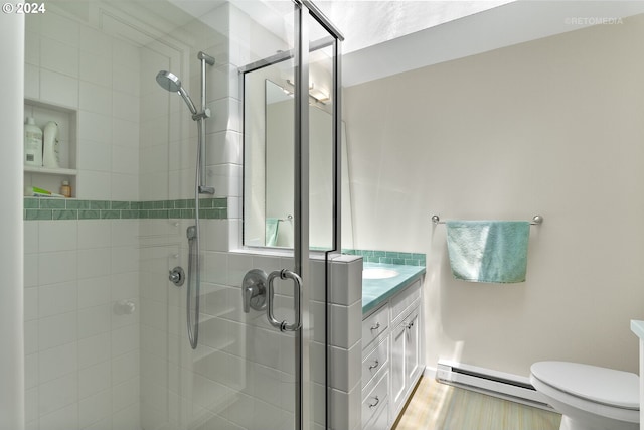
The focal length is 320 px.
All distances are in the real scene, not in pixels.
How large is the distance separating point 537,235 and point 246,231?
1.73 m

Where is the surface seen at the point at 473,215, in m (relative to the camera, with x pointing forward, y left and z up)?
(2.01, -0.96, 0.00)

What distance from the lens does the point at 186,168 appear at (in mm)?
825

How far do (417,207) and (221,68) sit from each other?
164 centimetres

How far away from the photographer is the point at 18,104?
50 cm

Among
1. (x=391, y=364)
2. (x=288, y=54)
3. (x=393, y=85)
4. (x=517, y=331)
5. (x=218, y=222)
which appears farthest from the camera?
(x=393, y=85)

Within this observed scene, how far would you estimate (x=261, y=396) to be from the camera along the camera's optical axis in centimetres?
104

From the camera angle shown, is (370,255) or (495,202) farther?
(370,255)

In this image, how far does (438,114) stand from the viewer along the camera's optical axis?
6.99 ft

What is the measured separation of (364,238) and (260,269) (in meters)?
1.44

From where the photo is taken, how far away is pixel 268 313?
1042 millimetres

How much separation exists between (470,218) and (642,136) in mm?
900

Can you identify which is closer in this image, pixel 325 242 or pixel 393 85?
pixel 325 242

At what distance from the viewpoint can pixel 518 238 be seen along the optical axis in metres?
1.81

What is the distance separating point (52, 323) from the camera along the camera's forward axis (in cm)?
58

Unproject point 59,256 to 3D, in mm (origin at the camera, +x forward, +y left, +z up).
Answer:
(588, 487, -77)

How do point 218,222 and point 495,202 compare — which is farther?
point 495,202

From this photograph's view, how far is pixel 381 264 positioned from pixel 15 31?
210cm

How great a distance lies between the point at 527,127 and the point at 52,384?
2.30 metres

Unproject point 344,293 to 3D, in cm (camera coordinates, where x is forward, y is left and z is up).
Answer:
(114, -8, -28)

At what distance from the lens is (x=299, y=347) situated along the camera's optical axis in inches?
43.3

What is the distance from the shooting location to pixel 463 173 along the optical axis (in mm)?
2045

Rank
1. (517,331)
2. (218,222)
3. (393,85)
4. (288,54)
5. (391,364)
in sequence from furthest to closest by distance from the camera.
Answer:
(393,85) > (517,331) > (391,364) > (288,54) > (218,222)
